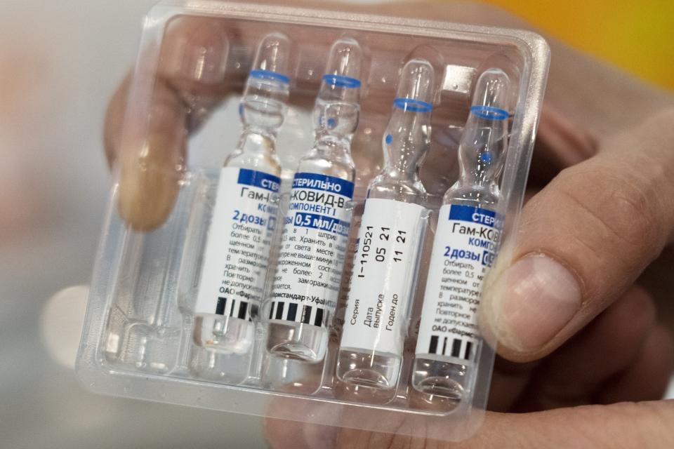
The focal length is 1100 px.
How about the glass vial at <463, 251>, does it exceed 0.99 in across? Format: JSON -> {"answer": false}
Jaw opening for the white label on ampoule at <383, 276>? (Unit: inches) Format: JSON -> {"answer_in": 0.4}
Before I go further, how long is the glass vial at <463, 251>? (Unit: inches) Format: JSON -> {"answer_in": 2.3}
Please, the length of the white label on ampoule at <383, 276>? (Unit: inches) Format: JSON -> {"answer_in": 1.0}
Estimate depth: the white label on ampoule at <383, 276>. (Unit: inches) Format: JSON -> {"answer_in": 7.6}
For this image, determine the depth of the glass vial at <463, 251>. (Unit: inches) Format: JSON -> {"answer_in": 7.5}
